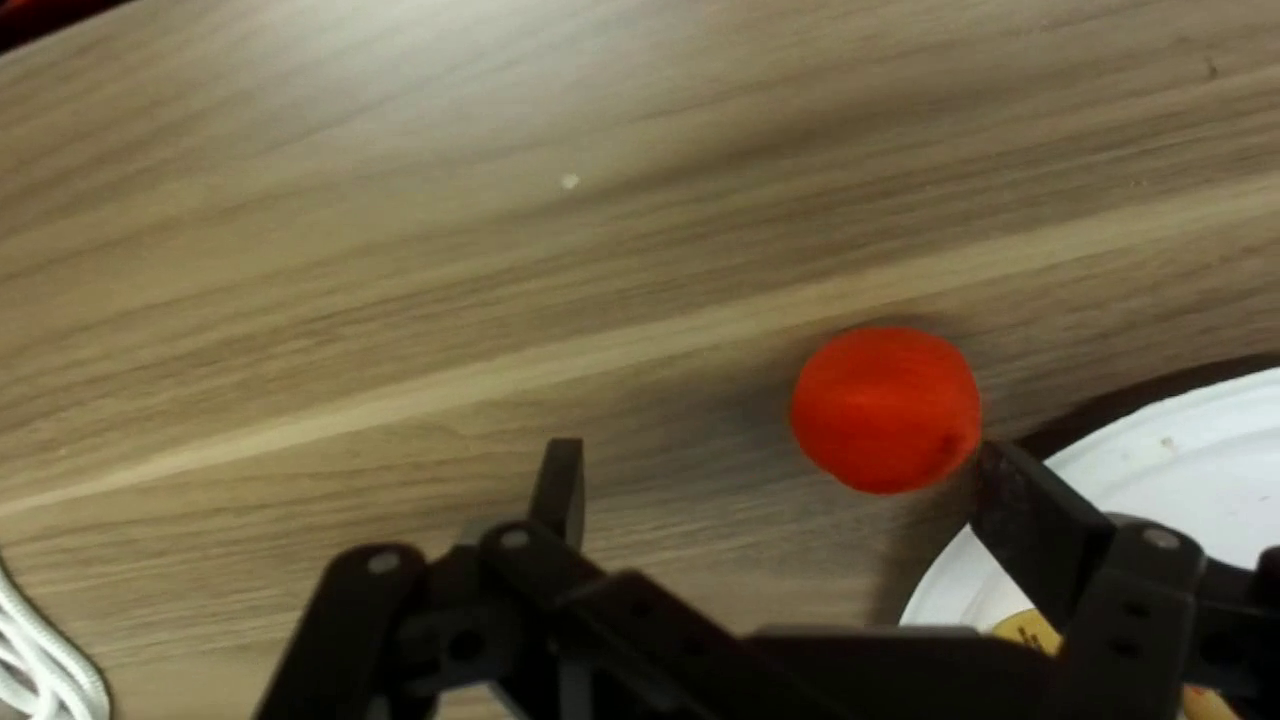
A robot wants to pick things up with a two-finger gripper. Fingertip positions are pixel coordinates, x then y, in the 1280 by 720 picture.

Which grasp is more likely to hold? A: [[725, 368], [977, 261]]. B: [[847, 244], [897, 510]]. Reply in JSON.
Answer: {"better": "B", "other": "slips"}

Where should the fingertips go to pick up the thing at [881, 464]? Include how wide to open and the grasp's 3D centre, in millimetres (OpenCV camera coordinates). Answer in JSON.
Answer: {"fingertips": [[754, 429], [1003, 339]], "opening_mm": 67, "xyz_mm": [60, 6, 192]}

